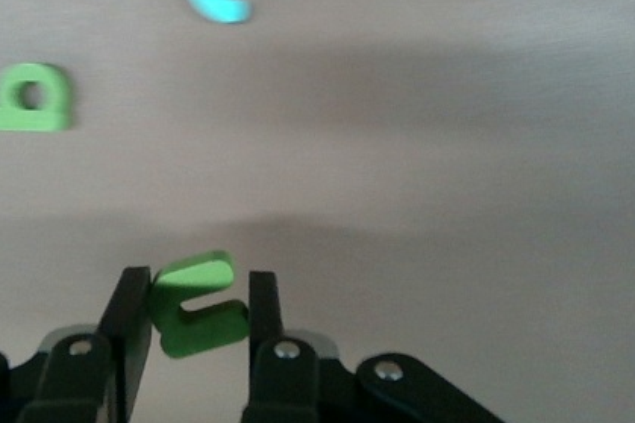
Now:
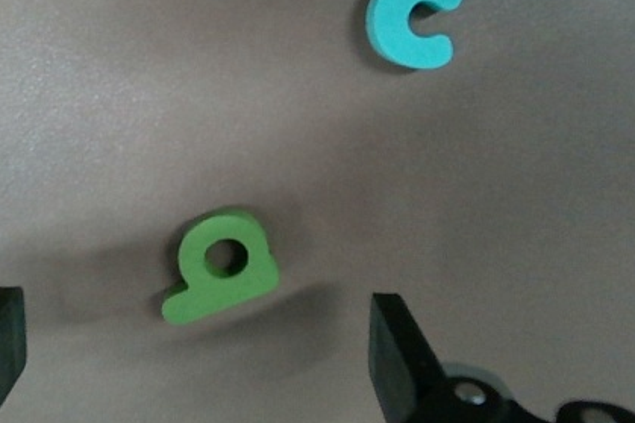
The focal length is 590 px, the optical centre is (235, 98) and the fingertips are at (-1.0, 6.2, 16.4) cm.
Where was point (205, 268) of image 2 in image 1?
[13, 96]
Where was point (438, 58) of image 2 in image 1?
[240, 15]
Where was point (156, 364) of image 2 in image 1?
out of view
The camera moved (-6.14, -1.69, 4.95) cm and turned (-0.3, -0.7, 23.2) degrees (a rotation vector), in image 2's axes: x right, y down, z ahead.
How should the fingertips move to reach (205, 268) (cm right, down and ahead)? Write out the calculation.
In image 1: (13, 96)
Lens distortion: small
With the camera's turn undone = (13, 96) rotated by (0.3, 0.7, -23.2) degrees = (38, 179)
Disparity in x = 38 - 205 = -167 px
Pixels from centre = 38 - 235 = -197 px
Depth = (focal length × move right - pixels from centre × move ahead) / disparity = (590 × (-6.14) - (-197) × 4.95) / (-167) = (-3622.6 - (-975.15)) / (-167) = -2647.45 / (-167) = 15.9 cm
Right of the camera = (x - centre x) × depth / focal length = (205 - 235) × 15.9 / 590 = -0.8 cm
Down from the camera = (y - centre y) × depth / focal length = (268 - 98) × 15.9 / 590 = 4.6 cm
Offset = (right, down, depth) - fingertips = (-0.8, 4.6, 15.9) - (-1.0, 6.2, 16.4) = (0.2, -1.6, -0.5) cm
Would the fingertips close on that exact spot? maybe
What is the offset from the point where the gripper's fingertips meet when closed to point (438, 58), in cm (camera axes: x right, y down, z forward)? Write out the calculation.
In image 1: (240, 15)
Lens distortion: small
With the camera's turn undone = (240, 15) rotated by (0.3, 0.7, -23.2) degrees = (213, 15)
Disparity in x = 213 - 438 = -225 px
Pixels from centre = 213 - 235 = -22 px
Depth = (focal length × move right - pixels from centre × move ahead) / disparity = (590 × (-6.14) - (-22) × 4.95) / (-225) = (-3622.6 - (-108.9)) / (-225) = -3513.7 / (-225) = 15.6 cm
Right of the camera = (x - centre x) × depth / focal length = (438 - 235) × 15.6 / 590 = 5.4 cm
Down from the camera = (y - centre y) × depth / focal length = (58 - 98) × 15.6 / 590 = -1.1 cm
Offset = (right, down, depth) - fingertips = (5.4, -1.1, 15.6) - (-1.0, 6.2, 16.4) = (6.4, -7.3, -0.8) cm
Would the fingertips close on that exact spot? no
